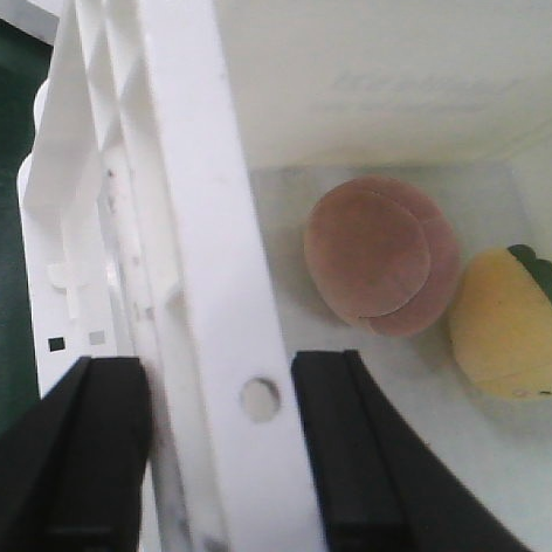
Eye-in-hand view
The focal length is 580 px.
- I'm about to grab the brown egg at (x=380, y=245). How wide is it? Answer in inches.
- 3.6 inches wide.
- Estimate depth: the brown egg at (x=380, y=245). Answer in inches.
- Roughly 13.1 inches.
